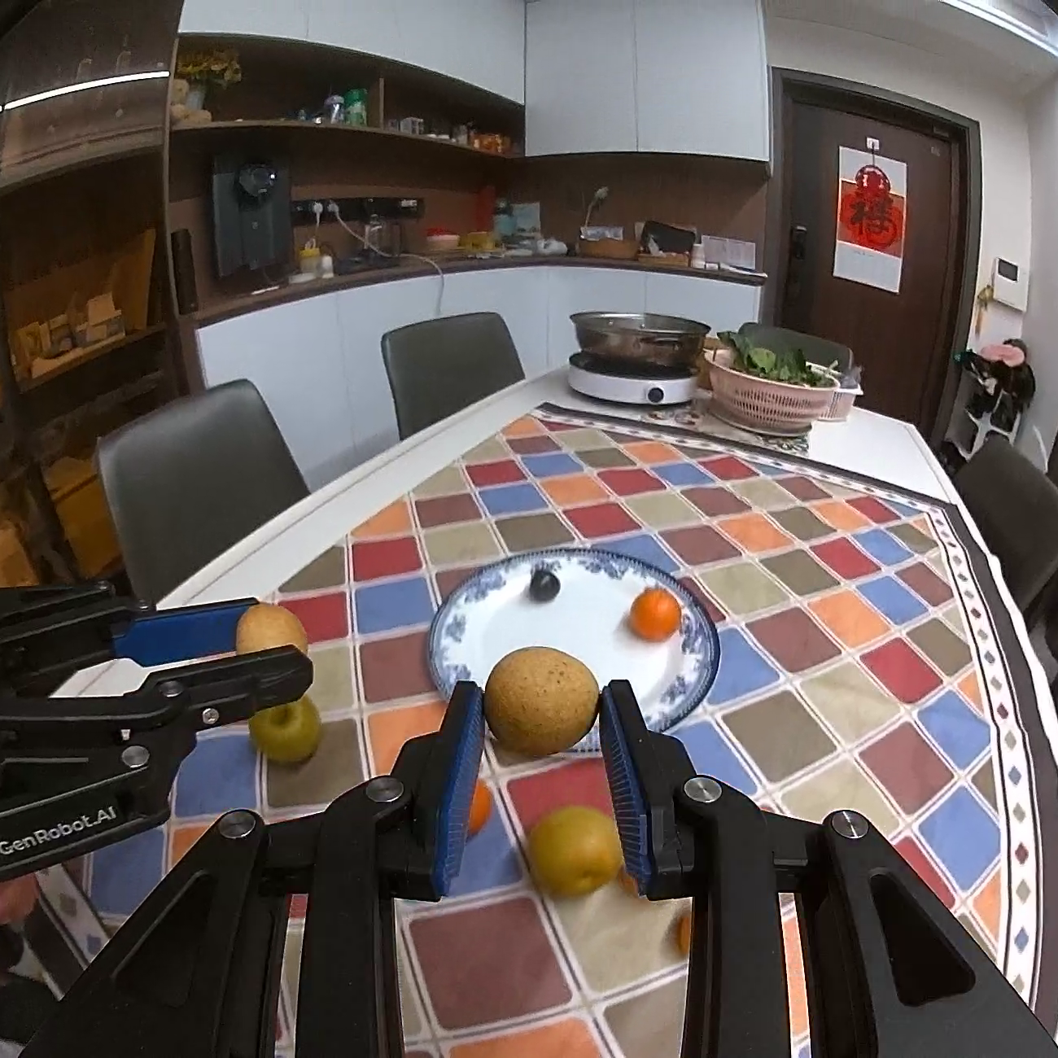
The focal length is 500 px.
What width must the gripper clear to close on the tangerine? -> 4.2 centimetres
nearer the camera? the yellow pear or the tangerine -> The yellow pear
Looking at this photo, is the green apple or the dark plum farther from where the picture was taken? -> The dark plum
